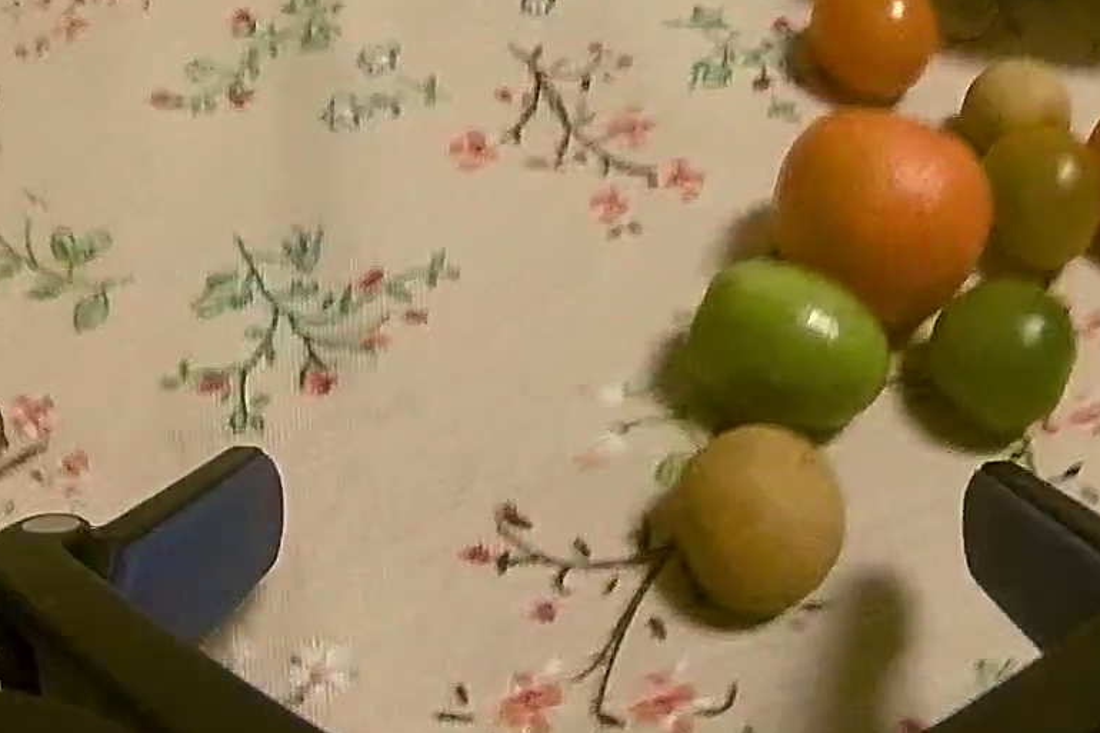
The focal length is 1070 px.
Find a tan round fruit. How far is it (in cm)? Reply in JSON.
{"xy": [755, 515], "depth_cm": 14.9}
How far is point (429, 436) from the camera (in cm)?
17.4
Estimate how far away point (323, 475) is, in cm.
16.7
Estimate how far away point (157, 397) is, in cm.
17.2
